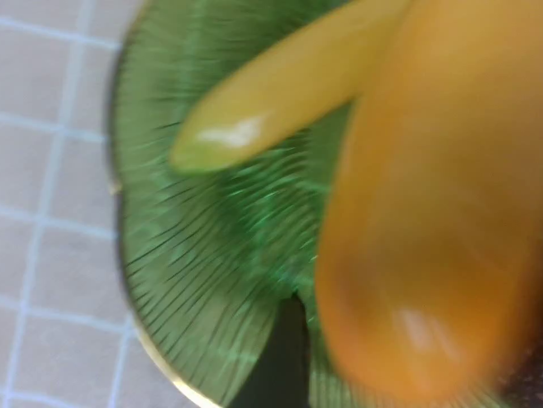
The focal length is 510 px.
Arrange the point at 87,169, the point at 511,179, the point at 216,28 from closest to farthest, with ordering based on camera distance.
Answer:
the point at 511,179
the point at 216,28
the point at 87,169

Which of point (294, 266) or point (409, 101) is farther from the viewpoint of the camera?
point (294, 266)

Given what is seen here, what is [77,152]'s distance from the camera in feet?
0.778

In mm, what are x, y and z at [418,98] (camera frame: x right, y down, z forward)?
(39, -28, 140)

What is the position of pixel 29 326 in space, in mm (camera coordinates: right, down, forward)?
(-115, 58, 240)

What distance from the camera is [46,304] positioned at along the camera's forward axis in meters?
0.239

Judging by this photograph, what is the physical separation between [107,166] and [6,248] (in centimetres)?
6.3

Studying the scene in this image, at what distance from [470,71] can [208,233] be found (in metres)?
0.126

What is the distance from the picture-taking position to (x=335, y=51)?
6.60 inches

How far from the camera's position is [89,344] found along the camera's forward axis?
23.7cm

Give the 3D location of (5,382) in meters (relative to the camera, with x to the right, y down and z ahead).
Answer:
(-0.127, 0.085, 0.241)

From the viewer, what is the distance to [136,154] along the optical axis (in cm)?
20.3

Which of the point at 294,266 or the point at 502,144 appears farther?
the point at 294,266

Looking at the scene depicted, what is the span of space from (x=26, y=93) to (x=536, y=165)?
215 millimetres

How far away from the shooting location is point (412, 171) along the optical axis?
13.6 cm

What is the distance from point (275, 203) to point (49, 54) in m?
0.127

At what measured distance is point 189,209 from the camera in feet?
0.727

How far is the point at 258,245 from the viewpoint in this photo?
0.742ft

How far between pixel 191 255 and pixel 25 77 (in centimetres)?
11.8

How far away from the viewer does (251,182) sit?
0.224 metres

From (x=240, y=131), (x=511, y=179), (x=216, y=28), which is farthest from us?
(x=216, y=28)

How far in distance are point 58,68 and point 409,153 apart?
17.7cm
